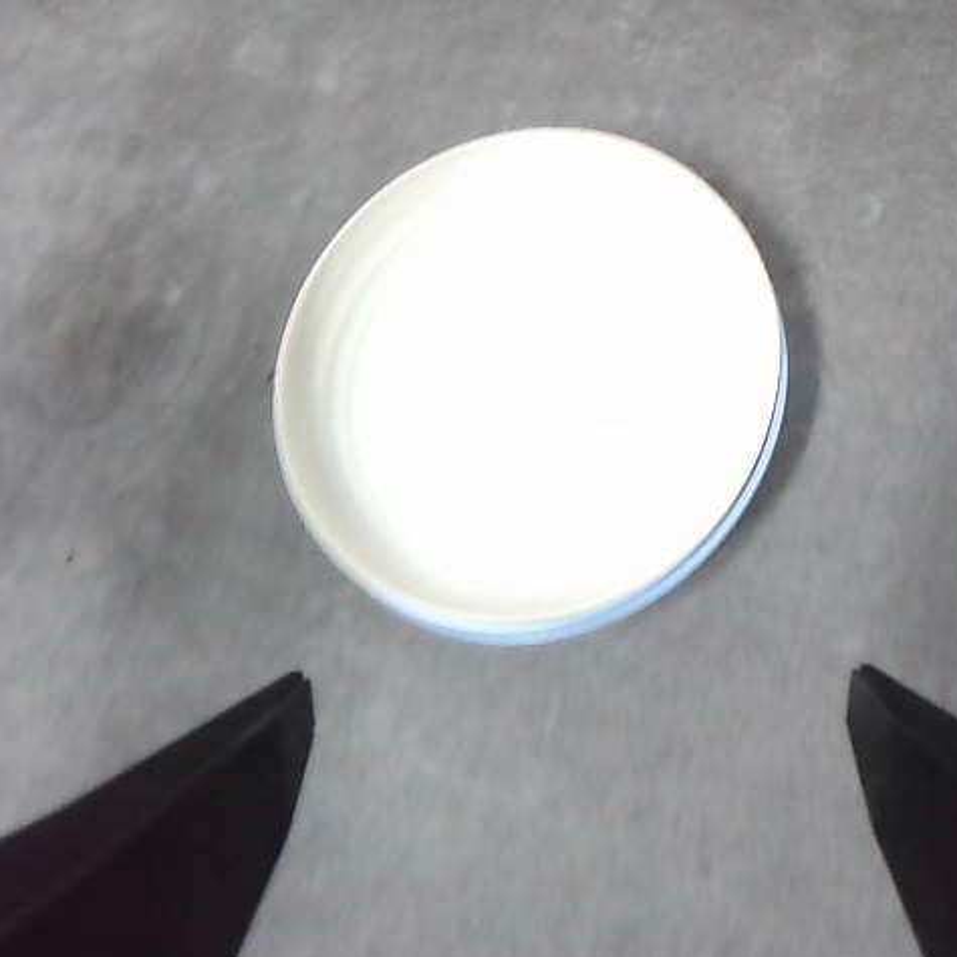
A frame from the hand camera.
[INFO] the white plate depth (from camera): 0.383 m.
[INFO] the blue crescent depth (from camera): 0.325 m.
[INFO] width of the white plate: 0.208 m.
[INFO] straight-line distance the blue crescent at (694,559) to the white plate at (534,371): 0.111 m.
